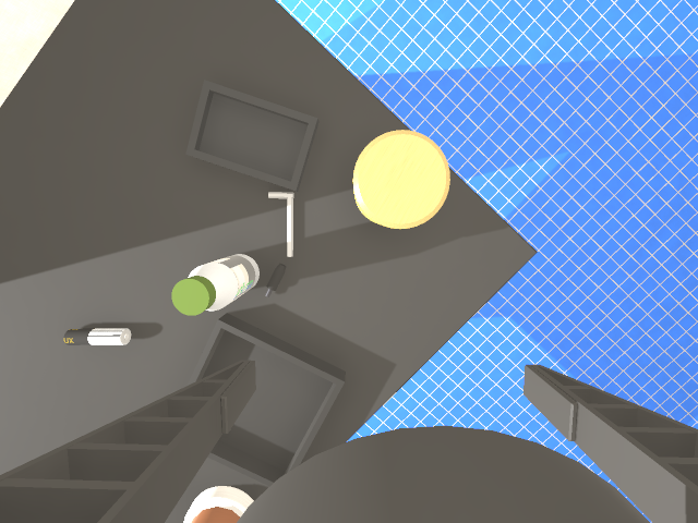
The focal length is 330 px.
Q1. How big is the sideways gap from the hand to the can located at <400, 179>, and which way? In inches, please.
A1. right 0.8in

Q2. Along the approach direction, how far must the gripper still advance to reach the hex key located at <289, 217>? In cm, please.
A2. ~24.3cm

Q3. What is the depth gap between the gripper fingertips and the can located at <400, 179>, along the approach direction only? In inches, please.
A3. ~5.5in

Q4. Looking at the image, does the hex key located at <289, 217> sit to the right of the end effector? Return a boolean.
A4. false

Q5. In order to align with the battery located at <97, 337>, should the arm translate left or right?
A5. left

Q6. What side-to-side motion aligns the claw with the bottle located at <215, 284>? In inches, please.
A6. left 5.2in

